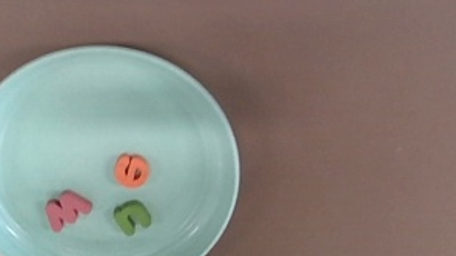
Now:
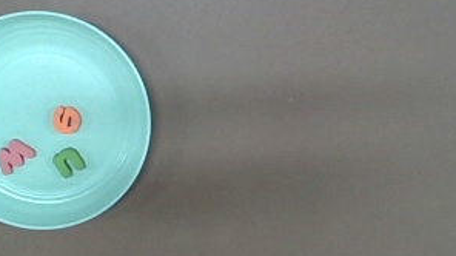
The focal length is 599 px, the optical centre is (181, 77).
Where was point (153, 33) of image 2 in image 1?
[244, 69]
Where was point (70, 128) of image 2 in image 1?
[136, 180]
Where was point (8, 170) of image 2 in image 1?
[58, 226]
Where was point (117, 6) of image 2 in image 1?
[202, 35]
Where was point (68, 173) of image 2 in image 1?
[131, 230]
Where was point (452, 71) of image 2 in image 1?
out of view
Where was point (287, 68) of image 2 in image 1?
[402, 115]
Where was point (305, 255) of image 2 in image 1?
out of view
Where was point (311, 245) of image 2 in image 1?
out of view
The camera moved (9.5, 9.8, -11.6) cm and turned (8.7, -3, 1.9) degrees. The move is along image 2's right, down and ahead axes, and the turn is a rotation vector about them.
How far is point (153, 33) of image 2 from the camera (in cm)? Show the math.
Same point in image 1: (244, 69)
Lens distortion: small
With the camera's turn undone = (244, 69) rotated by (-8.7, 3, -1.9) degrees = (278, 158)
Parallax in x = 278 − 153 = 125 px
Pixels from centre = 278 − 181 = 97 px
Depth = (focal length × move right − pixels from centre × move ahead) / parallax = (599 × 9.5 − 97 × (-11.6)) / 125 = (5690.5 − (-1125.2)) / 125 = 6815.7 / 125 = 54.5 cm
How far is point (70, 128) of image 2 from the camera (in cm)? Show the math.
Same point in image 1: (136, 180)
Lens distortion: small
With the camera's turn undone = (136, 180) rotated by (-8.7, 3, -1.9) degrees = (171, 278)
Parallax in y = 278 − 128 = 150 px
Pixels from centre = 278 − 77 = 201 px
Depth = (focal length × move down − pixels from centre × move ahead) / parallax = (599 × 9.8 − 201 × (-11.6)) / 150 = (5870.2 − (-2331.6)) / 150 = 8201.8 / 150 = 54.7 cm
